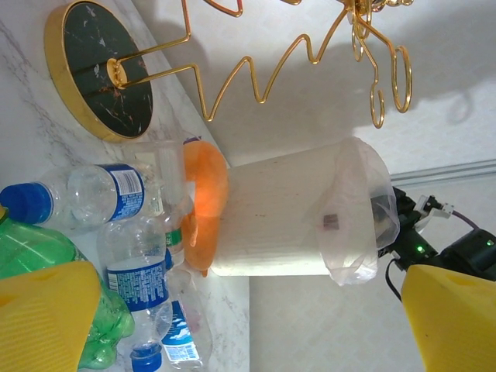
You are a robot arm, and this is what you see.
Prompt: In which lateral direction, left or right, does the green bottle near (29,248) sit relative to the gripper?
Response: left

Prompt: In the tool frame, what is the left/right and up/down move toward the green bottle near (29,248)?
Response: 13.8 centimetres to the left; 5.5 centimetres down

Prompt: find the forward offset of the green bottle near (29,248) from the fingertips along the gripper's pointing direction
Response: ~7.3 centimetres

